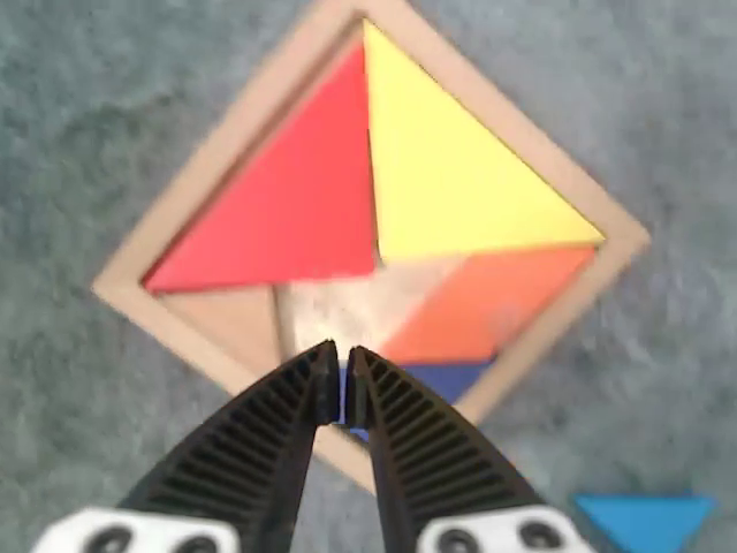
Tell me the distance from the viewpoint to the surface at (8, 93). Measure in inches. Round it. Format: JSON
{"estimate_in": 6}
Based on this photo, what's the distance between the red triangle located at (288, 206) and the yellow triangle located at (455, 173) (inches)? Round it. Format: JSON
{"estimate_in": 2}
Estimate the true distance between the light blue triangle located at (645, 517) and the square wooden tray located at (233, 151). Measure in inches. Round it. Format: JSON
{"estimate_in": 7}
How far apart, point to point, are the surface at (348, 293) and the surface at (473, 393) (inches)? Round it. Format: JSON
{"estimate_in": 2}
